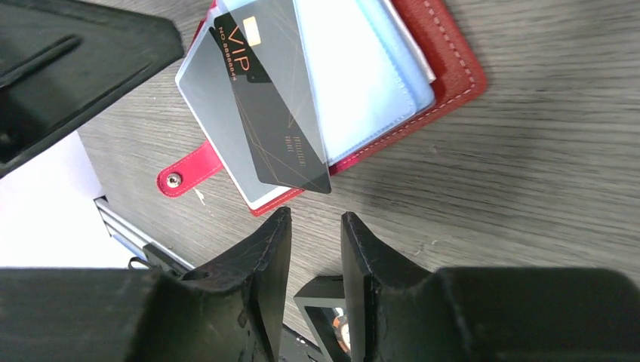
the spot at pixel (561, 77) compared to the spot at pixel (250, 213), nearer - The spot at pixel (561, 77).
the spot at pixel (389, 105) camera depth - 113 mm.
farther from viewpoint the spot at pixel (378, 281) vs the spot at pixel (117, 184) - The spot at pixel (117, 184).
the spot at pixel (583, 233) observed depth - 99 mm.
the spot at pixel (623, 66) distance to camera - 79 mm.
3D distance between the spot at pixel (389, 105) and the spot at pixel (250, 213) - 145 mm.
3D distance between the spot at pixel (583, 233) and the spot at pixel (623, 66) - 49 mm.
